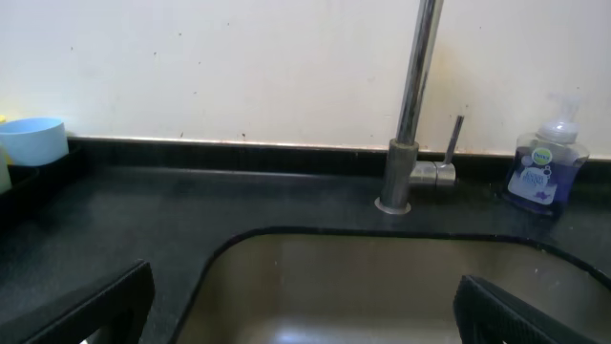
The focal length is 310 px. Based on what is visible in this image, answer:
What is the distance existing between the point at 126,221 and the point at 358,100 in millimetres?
354

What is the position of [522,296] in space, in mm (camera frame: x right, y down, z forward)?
(279, 155, 396)

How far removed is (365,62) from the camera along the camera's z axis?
441mm

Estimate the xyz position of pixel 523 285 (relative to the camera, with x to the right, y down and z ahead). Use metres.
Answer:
(0.278, 0.139, 0.392)

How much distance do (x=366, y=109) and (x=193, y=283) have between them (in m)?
0.33

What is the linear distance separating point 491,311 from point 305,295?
1.229ft

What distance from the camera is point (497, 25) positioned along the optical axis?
418mm

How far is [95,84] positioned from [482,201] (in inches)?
23.51

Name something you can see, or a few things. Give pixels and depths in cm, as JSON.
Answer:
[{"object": "faucet", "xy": [412, 106], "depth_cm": 36.0}, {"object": "soap bottle", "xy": [543, 172], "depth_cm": 41.2}]

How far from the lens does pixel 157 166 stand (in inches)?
19.95

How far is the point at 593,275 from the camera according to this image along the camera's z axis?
0.34 metres

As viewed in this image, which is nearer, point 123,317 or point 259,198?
point 123,317

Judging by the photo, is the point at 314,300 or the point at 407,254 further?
the point at 314,300

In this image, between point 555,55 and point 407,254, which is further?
point 555,55

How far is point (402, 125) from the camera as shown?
1.233 feet

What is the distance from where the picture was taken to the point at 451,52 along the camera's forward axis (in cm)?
43.5

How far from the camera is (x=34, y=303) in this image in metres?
0.28

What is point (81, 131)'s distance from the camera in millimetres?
498
